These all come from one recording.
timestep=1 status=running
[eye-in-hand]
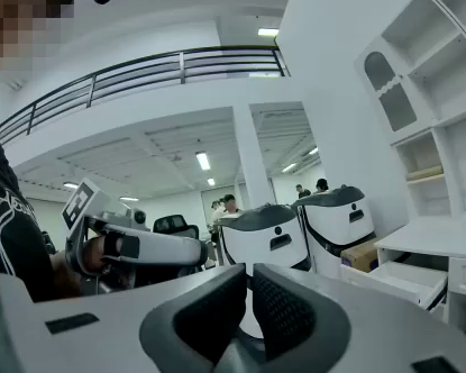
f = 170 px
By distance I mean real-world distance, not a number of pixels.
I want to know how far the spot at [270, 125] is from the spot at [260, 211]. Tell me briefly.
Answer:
2.587 metres or so.
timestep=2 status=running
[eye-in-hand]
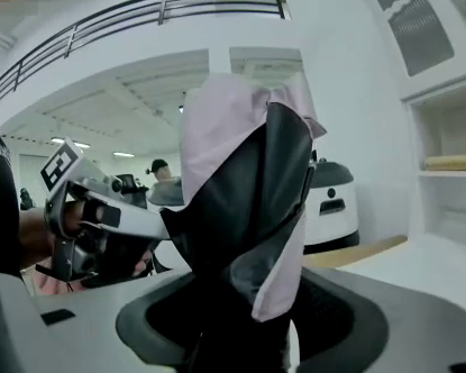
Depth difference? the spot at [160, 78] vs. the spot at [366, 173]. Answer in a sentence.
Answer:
The spot at [160, 78] sits 1.378 metres further back.
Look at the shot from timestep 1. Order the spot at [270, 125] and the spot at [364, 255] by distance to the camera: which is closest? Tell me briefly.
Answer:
Should be the spot at [364, 255].
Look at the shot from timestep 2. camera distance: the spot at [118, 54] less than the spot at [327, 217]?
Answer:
No.
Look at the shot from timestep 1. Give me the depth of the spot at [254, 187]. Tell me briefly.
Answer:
Maybe 2.010 metres.
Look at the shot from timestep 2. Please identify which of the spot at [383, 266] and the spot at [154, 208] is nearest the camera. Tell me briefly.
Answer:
Looks like the spot at [383, 266].
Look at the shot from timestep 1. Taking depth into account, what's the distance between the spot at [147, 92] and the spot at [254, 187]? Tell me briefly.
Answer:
~2.009 metres
